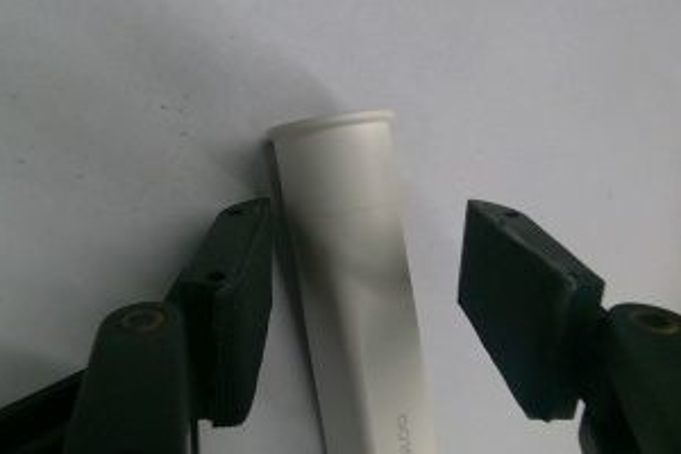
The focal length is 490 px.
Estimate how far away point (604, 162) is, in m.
0.189
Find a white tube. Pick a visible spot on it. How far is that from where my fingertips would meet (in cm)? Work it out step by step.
Where the fingertips would meet: at (378, 264), depth ≈ 11.2 cm
White tube: at (334, 150), depth ≈ 8.5 cm
Ahead = object depth - fingertip depth = 8.5 - 11.2 = -2.7 cm
Right of the fingertips ≈ -1.0 cm
Down from the fingertips ≈ -2.1 cm
Total distance = sqrt(ahead^2 + right^2 + down^2) = sqrt((-2.7)^2 + (-1.0)^2 + (-2.1)^2) = 3.6 cm
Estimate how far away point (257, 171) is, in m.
0.101
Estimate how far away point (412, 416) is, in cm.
9.6
